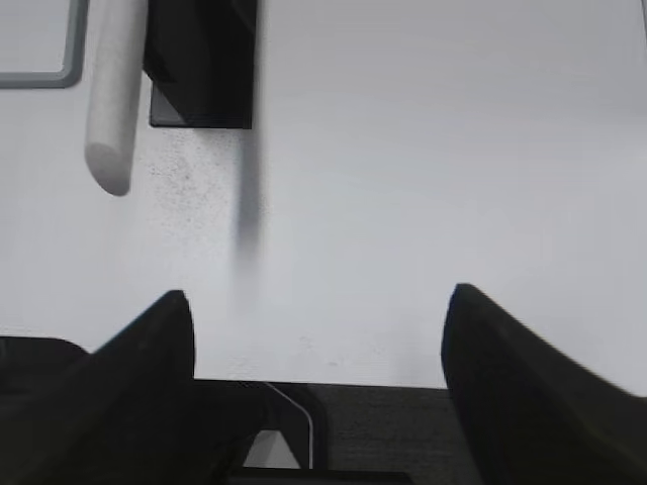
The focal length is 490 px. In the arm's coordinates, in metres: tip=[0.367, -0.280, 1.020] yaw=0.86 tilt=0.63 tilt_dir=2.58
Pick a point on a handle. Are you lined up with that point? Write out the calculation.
Handle: pixel (114, 92)
Going straight down, the gripper lands at: (349, 322)
Gap right in the picture ~ -0.105 m
Gap up in the picture ~ 0.108 m
Picture right, in the arm's axes = (cos(yaw), sin(yaw)) = (cos(0.86), sin(0.86)) = (0.652, 0.758)
Picture up, in the arm's axes = (-sin(yaw), cos(yaw)) = (-0.758, 0.652)
Move = gap right * picture right + gap up * picture up = -0.105 * (0.652, 0.758) + 0.108 * (-0.758, 0.652) = (-0.150, -0.009) m
Target = tip + move = (0.367, -0.280) + (-0.150, -0.009) = (0.217, -0.289) m
Distance to move = sqrt((-0.150)**2 + (-0.009)**2) = 0.150 m
Lined up (within 0.02 m)? 0.150 >= 0.02, so no
